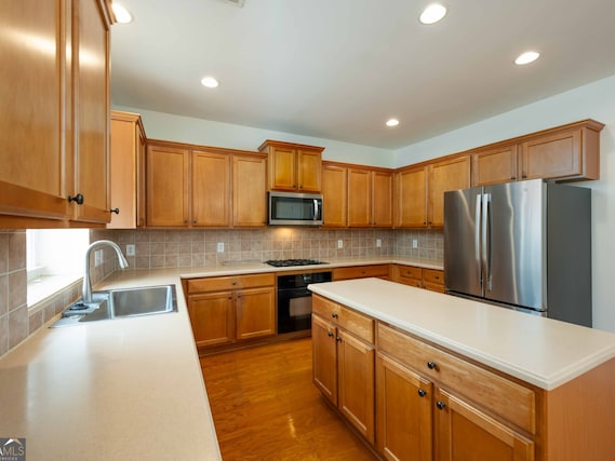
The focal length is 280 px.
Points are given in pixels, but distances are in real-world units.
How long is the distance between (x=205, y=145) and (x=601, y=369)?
3.57 m

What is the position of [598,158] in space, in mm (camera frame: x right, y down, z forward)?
(2568, -641, 2504)

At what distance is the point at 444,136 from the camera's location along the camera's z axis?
389 cm

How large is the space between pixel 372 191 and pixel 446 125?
48.7 inches

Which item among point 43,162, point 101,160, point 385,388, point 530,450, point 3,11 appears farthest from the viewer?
point 385,388

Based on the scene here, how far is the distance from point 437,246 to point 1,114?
426cm

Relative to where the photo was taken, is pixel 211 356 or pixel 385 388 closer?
pixel 385 388

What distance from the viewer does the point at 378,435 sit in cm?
149

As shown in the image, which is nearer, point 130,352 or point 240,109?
point 130,352

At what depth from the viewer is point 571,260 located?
7.88 feet

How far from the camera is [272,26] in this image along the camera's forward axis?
5.90 ft

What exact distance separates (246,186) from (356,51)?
1806mm

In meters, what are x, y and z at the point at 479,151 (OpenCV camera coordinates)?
(1.89, -0.87, 3.10)

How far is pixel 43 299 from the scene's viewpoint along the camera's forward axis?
1.28 meters

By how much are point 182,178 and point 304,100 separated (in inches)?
60.1

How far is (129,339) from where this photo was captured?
113cm

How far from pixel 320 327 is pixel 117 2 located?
2.36m

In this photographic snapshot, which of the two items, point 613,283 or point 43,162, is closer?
point 43,162

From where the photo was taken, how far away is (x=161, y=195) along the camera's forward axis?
285 cm

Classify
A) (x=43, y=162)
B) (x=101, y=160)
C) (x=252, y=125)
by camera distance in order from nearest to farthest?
(x=43, y=162) → (x=101, y=160) → (x=252, y=125)

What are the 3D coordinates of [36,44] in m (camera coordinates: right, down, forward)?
(-0.57, -0.39, 0.58)

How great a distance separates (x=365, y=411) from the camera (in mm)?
1573

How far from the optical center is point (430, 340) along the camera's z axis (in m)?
1.19
